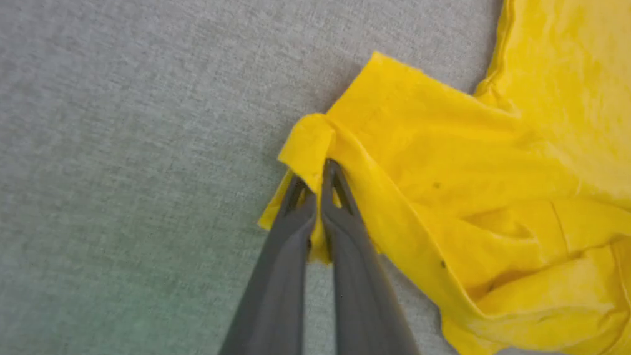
[request] Depth estimate for the surface at [494, 55], please.
A: 30.1 centimeters B: 14.4 centimeters
[reply] B
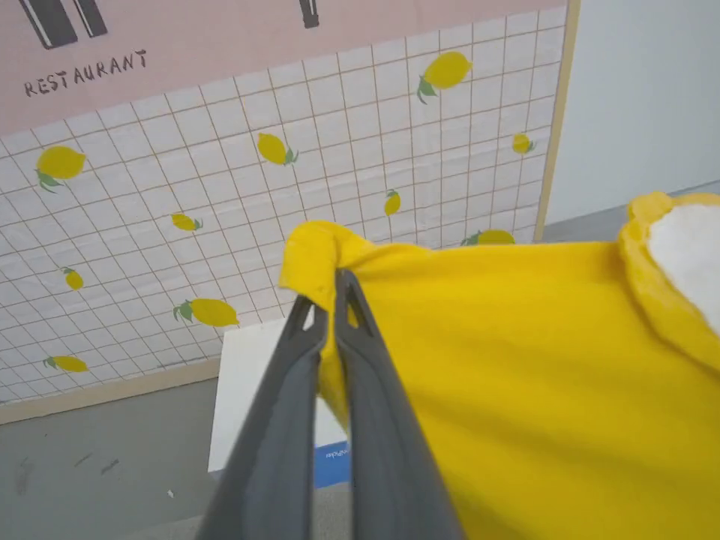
[request] Depth estimate for the surface at [305, 129], please.
A: 26.0 centimeters B: 55.0 centimeters C: 37.8 centimeters D: 17.9 centimeters
[reply] B
